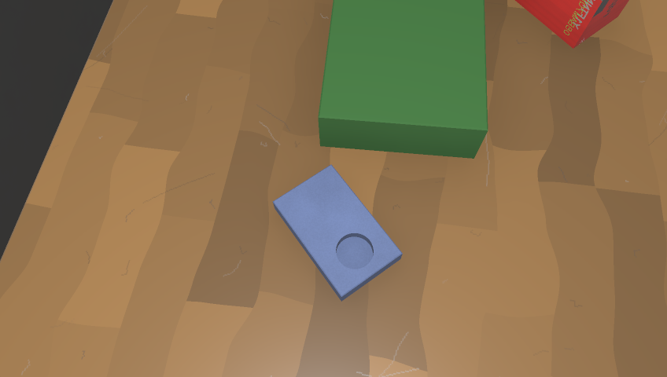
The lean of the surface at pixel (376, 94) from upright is 90°.
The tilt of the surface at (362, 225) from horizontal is 0°.
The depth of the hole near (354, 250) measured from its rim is 0.6cm.
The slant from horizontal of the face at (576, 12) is 90°.
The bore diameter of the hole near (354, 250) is 1.9cm.
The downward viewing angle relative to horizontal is 65°.
